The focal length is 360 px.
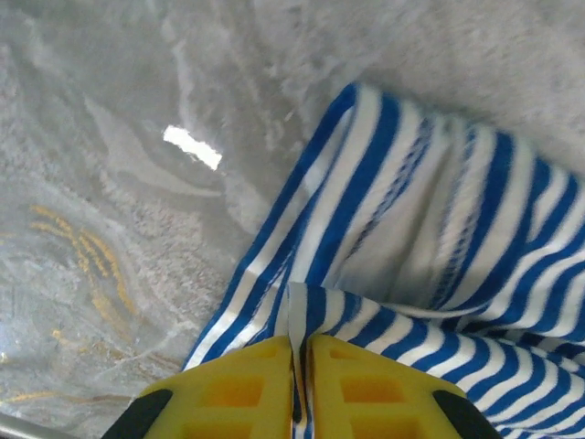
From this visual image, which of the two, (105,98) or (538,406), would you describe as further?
(538,406)

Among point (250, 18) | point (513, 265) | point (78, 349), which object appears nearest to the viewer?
point (250, 18)

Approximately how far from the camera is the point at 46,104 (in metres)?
0.084

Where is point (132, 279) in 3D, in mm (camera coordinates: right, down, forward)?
(-52, 19, 113)

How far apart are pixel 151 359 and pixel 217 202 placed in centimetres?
7.8

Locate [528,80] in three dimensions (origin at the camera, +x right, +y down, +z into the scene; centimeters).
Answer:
(5.1, -3.1, 7.8)

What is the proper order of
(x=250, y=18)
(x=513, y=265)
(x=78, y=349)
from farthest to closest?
(x=78, y=349), (x=513, y=265), (x=250, y=18)

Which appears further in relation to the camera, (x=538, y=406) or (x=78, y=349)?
(x=78, y=349)

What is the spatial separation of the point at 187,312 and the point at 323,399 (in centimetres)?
7.3

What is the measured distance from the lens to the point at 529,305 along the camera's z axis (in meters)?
0.102

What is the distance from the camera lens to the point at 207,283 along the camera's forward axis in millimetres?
114

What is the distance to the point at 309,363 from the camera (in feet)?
0.265

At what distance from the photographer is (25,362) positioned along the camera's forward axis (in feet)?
0.456

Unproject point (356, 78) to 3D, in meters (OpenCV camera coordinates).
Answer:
(0.013, -0.031, 0.079)

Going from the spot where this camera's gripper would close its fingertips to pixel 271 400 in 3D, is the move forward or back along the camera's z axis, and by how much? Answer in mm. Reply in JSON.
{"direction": "back", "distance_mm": 33}

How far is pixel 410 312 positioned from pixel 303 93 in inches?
2.59

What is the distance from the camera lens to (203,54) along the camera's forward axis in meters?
0.077

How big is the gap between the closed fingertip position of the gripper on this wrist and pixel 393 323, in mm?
26

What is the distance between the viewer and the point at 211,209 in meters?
0.099

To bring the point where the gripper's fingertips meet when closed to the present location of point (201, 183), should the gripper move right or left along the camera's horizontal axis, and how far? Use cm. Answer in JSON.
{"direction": "left", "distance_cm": 2.6}

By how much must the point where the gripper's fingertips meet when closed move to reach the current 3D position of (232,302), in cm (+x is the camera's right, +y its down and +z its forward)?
(-2.2, -0.9, 2.2)

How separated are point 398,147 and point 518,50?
31 mm

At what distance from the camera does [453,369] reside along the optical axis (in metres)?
0.102

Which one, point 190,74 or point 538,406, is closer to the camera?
point 190,74

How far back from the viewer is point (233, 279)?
4.39 inches

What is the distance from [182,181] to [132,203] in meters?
0.017

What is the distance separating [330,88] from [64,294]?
10.7 cm
